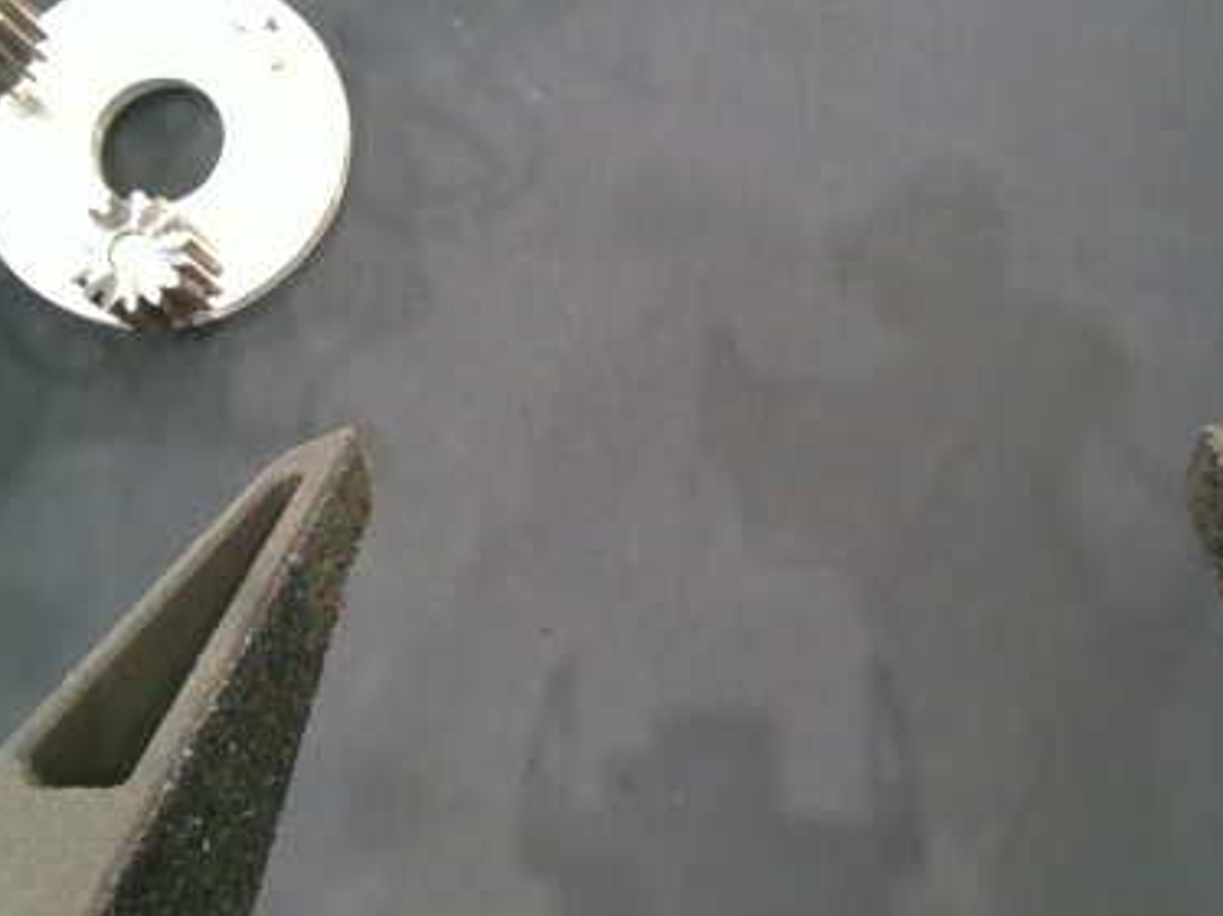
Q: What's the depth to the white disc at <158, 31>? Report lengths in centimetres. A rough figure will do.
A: 39 centimetres.
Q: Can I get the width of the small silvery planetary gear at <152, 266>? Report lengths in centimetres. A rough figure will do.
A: 5 centimetres.
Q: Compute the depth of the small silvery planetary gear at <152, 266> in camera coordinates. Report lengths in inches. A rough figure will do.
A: 14 inches.
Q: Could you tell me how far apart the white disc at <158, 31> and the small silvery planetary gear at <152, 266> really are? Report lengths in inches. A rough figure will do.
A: 4 inches.
